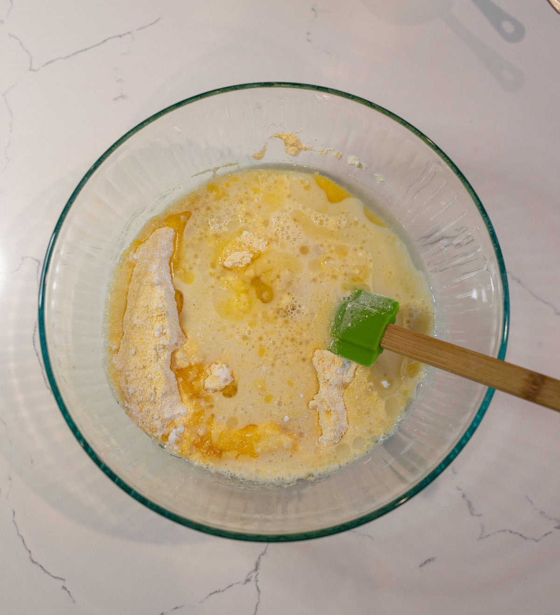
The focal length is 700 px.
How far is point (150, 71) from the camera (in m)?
0.451
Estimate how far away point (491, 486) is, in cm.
42.8
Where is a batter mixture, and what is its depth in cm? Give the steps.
Position in the image: (260, 326)
Edges: (218, 469), (304, 174)
Size in pixels = √((304 - 218)² + (469 - 174)²) = 307 px
Real size ≈ 18.8 cm
Distance = focal length · real size / size in pixels = 700 · 18.8 / 307 = 42.9 cm
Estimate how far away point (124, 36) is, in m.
0.451
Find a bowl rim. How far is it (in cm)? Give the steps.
Position in the image: (290, 535)
Edges: (82, 446), (478, 199)
Size in pixels = √((478 - 82)² + (446 - 199)²) = 467 px
Real size ≈ 26.1 cm
Distance = focal length · real size / size in pixels = 700 · 26.1 / 467 = 39.1 cm
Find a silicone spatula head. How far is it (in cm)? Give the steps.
Position in the image: (362, 326)
Edges: (345, 358), (379, 294)
Size in pixels = √((379 - 345)² + (358 - 294)²) = 72 px
Real size ≈ 4.1 cm
Distance = focal length · real size / size in pixels = 700 · 4.1 / 72 = 39.9 cm
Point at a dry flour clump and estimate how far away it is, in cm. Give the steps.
Position in the image: (151, 338)
Edges: (150, 433), (153, 232)
Size in pixels = √((153 - 150)² + (433 - 232)²) = 201 px
Real size ≈ 12.1 cm
Distance = focal length · real size / size in pixels = 700 · 12.1 / 201 = 42.1 cm
